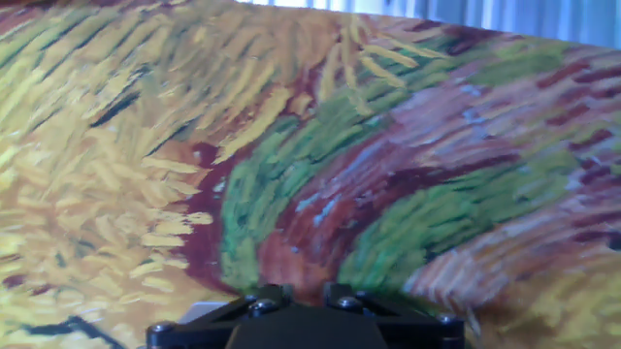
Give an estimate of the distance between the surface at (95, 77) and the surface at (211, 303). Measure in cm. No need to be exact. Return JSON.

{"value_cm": 26}

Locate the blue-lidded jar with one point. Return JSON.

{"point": null}

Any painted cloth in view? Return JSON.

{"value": true}

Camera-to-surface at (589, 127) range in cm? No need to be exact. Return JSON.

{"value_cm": 41}

